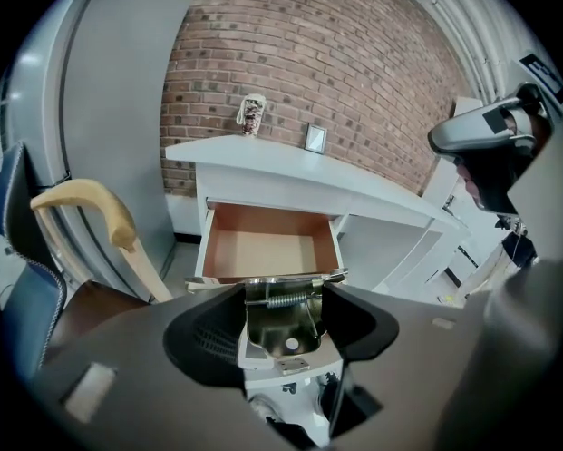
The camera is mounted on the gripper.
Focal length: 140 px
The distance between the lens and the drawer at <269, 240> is thirty-eight centimetres.
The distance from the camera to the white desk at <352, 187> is nineteen centimetres.
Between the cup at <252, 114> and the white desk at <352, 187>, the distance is fifty-three centimetres.
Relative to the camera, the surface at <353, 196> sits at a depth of twenty-seven centimetres.
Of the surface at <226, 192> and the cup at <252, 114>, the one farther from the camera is the cup at <252, 114>.
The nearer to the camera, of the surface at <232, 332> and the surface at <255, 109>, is the surface at <232, 332>.
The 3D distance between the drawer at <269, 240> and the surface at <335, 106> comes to seventy-eight centimetres.
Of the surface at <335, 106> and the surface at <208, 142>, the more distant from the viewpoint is the surface at <335, 106>.
